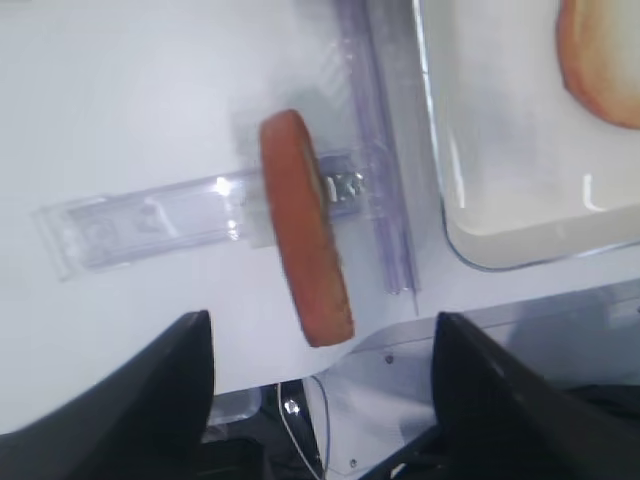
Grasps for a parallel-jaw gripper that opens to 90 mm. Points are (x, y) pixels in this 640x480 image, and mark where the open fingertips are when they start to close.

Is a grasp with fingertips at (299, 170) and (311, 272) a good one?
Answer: No

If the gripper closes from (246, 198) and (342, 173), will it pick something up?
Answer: Yes

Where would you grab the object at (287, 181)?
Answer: [[252, 236], [358, 210]]

